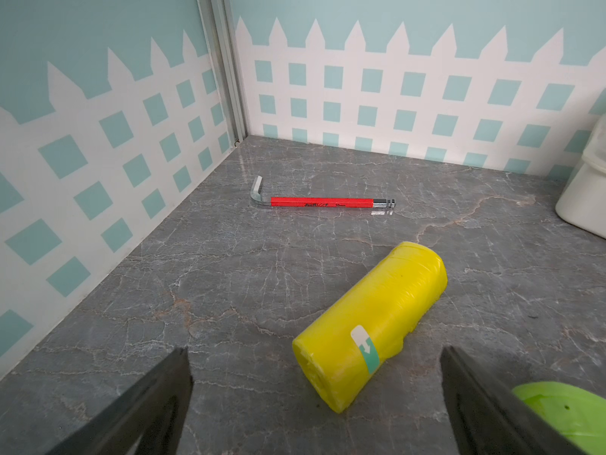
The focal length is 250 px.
Q1. Are the gripper and the smooth yellow roll aligned to within 3 centimetres?
A1. no

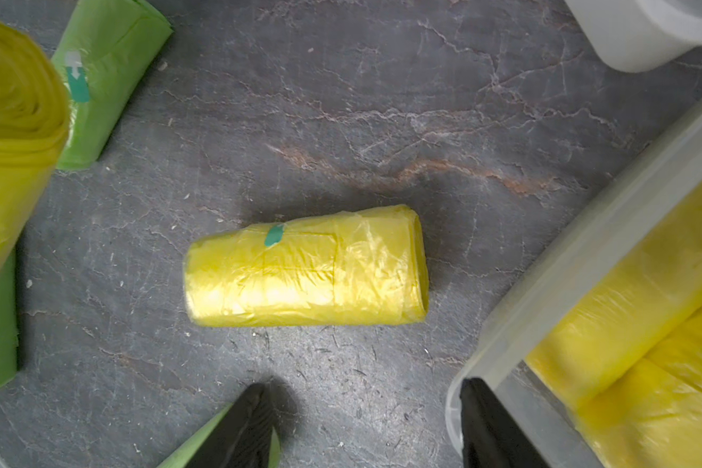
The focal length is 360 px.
Q2. Are the gripper and the yellow roll at [329, 269] aligned to within 1 centimetre?
A2. no

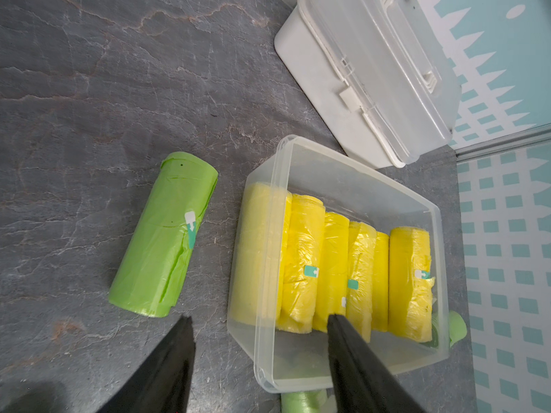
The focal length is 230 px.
Q3. Are the gripper and the green roll at [150, 277] aligned to within 3.7 centimetres?
A3. no

